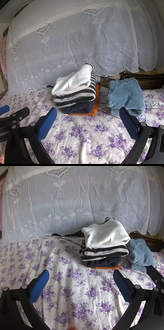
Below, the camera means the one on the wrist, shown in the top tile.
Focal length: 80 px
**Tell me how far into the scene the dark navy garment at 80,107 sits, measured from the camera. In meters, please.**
Estimated at 0.311 meters.

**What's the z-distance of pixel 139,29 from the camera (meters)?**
I'd estimate 0.345 meters.

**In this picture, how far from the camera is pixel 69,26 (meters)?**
That's 0.487 meters.

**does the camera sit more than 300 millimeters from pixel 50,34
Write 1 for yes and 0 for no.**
1

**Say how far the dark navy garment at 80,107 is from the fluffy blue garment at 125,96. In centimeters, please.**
My estimate is 20.2 centimeters.

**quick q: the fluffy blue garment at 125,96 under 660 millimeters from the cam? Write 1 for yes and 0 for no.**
1

